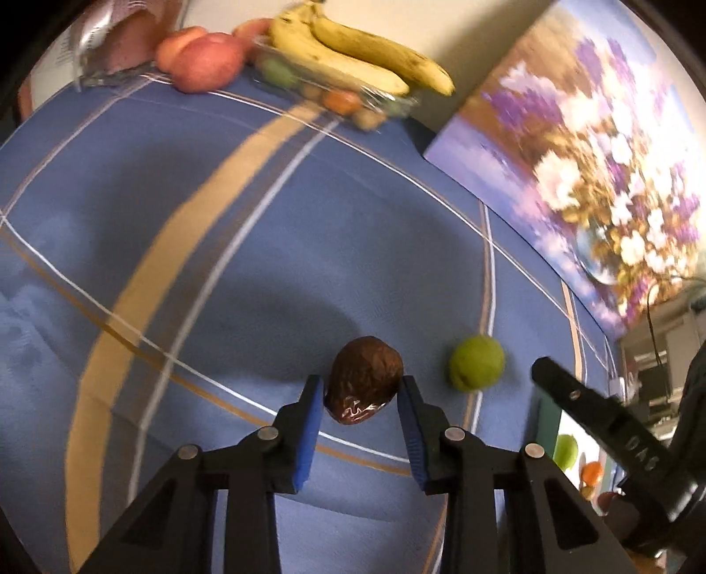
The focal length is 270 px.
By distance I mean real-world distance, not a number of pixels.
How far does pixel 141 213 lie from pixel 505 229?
0.36m

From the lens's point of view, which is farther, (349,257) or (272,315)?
(349,257)

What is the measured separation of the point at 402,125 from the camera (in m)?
0.28

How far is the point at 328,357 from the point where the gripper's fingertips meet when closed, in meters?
0.02

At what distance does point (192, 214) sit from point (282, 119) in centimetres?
13.4

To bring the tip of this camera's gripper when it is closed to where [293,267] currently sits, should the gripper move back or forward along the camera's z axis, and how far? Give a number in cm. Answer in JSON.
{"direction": "forward", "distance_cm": 2.3}

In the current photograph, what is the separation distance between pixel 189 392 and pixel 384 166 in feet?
0.77

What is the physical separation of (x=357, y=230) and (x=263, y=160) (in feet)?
0.29

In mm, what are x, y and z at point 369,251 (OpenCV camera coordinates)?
(9, -40, 182)

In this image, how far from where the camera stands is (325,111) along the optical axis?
228 millimetres

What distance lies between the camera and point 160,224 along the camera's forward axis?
12.4 cm

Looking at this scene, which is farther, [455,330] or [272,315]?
[455,330]

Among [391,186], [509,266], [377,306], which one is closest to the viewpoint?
[377,306]

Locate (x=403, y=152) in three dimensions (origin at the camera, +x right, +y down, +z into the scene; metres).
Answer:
(0.050, -0.169, 0.252)

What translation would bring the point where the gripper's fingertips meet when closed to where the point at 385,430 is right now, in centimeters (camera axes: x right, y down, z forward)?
(1.7, 3.5, 1.6)

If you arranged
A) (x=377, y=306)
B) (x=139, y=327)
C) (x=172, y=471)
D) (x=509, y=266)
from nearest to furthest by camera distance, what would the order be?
(x=172, y=471), (x=139, y=327), (x=377, y=306), (x=509, y=266)

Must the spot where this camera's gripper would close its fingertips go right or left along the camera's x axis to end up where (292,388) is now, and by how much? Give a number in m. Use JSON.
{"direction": "left", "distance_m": 0.033}

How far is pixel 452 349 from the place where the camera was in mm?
186

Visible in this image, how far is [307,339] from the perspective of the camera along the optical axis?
14.4 cm

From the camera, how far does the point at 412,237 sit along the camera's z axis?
20.5cm

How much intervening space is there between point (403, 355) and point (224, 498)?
0.13 meters

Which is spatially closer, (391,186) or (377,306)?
(377,306)

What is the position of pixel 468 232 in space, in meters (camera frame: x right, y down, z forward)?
(0.111, -0.078, 0.244)

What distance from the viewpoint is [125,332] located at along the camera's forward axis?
101 millimetres

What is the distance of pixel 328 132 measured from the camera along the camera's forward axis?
8.36 inches

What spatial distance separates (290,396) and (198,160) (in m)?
0.17

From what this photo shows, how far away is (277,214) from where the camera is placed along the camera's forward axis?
6.31 inches
